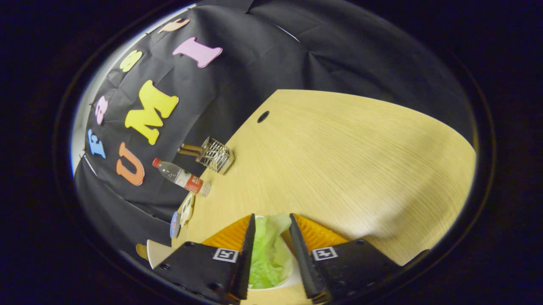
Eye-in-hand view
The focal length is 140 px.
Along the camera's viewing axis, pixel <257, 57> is 21.6in out.
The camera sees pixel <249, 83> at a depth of 24.8in.
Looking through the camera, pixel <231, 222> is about 8.7in away.
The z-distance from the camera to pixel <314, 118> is 8.6in.
